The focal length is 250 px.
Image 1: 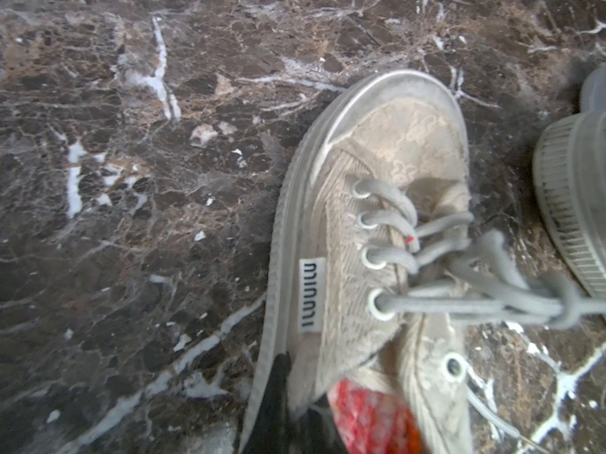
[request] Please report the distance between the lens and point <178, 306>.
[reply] 5 inches or so.
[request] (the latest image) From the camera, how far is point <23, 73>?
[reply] Approximately 5 inches.
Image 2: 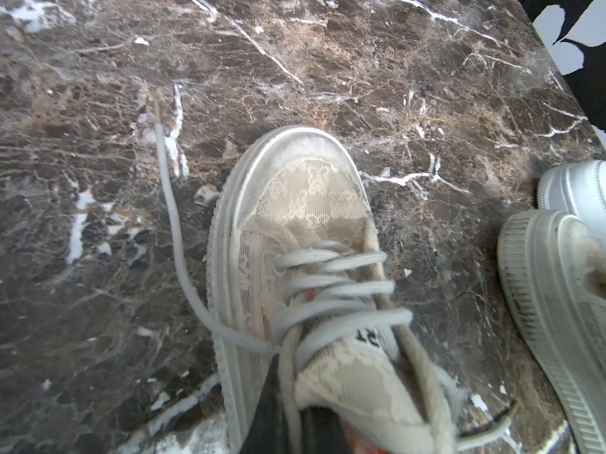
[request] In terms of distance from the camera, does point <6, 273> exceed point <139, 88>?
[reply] no
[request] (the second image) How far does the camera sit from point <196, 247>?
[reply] 6 inches, roughly.
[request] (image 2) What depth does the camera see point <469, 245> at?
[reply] It's roughly 10 inches from the lens.
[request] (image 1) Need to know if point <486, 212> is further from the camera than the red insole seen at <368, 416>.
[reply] yes
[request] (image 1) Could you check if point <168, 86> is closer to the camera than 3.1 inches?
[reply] no
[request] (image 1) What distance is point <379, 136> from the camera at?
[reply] It's 5 inches away.
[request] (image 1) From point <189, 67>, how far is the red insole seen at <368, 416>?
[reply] About 8 inches.
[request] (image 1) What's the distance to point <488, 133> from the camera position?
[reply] Approximately 9 inches.
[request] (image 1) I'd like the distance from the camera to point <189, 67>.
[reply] Approximately 6 inches.
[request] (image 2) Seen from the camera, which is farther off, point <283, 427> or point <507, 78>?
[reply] Point <507, 78> is more distant.
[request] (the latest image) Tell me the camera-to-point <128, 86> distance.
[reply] The camera is 7 inches from point <128, 86>.
